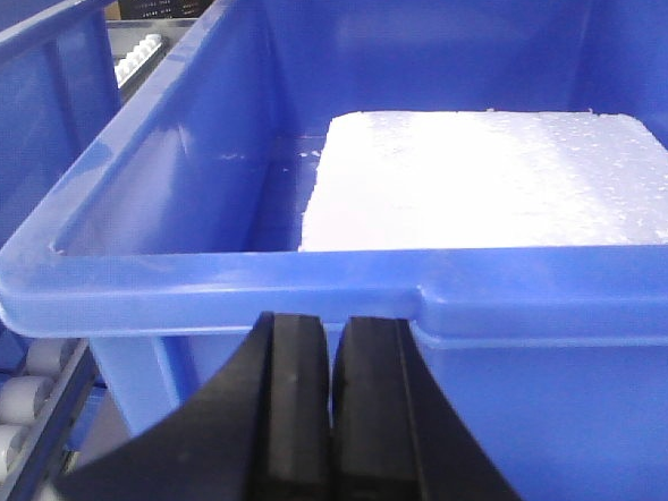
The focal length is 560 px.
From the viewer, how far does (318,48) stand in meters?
0.550

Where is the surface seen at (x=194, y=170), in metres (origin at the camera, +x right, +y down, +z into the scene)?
(-0.073, -0.042, 0.291)

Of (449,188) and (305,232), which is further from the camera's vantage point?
(449,188)

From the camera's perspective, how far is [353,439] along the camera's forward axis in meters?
0.082

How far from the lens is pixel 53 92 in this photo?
0.405 metres

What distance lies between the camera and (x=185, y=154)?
274 mm

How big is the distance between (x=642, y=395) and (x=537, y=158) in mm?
250

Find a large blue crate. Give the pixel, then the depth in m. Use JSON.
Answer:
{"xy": [341, 285], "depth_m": 0.137}

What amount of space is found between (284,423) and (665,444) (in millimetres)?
160

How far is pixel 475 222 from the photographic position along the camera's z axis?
1.063 ft

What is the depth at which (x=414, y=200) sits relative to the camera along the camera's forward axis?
347mm

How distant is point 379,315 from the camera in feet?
0.459

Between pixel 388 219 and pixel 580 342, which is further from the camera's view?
pixel 388 219

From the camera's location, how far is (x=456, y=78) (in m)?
0.569

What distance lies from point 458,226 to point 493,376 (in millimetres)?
167

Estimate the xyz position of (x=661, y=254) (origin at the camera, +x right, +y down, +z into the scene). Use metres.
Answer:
(0.083, 0.001, 0.146)

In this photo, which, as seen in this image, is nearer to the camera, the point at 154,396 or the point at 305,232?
the point at 154,396

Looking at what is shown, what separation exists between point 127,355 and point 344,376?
0.324 ft
